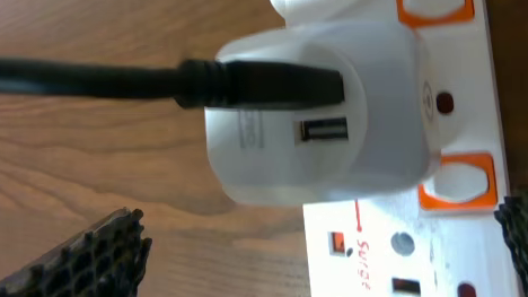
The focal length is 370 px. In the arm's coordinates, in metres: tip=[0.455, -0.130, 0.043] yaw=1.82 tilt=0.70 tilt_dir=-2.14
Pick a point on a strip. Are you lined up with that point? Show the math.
Strip: at (425, 262)
Where the gripper would land if it went straight down: (354, 208)
Error right in the image ≈ 0.023 m
Error up in the image ≈ -0.013 m
Image right, in the arm's axes = (cos(yaw), sin(yaw)) = (cos(1.82), sin(1.82)) = (-0.247, 0.969)
Image up, in the arm's axes = (-sin(yaw), cos(yaw)) = (-0.969, -0.247)
Move = error right * image right + error up * image up = 0.023 * (-0.247, 0.969) + (-0.013) * (-0.969, -0.247) = (0.007, 0.025) m
Goal = tip + move = (0.455, -0.130) + (0.007, 0.025) = (0.462, -0.105) m
Length of the move = sqrt(0.007^2 + 0.025^2) = 0.026 m
Lined up (within 0.02 m)? 0.026 >= 0.02, so no
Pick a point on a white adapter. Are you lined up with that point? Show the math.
White adapter: at (324, 139)
Where the gripper would land if it went straight down: (354, 208)
Error right in the image ≈ 0.007 m, ignoring height (the point only appears left of the landing spot because of the viewpoint)
Error up in the image ≈ 0.024 m
Image right, in the arm's axes = (cos(yaw), sin(yaw)) = (cos(1.82), sin(1.82)) = (-0.247, 0.969)
Image up, in the arm's axes = (-sin(yaw), cos(yaw)) = (-0.969, -0.247)
Move = error right * image right + error up * image up = 0.007 * (-0.247, 0.969) + 0.024 * (-0.969, -0.247) = (-0.025, 0.001) m
Goal = tip + move = (0.455, -0.130) + (-0.025, 0.001) = (0.430, -0.129) m
Length of the move = sqrt((-0.025)^2 + 0.001^2) = 0.025 m
Lined up (within 0.02 m)? 0.025 >= 0.02, so no
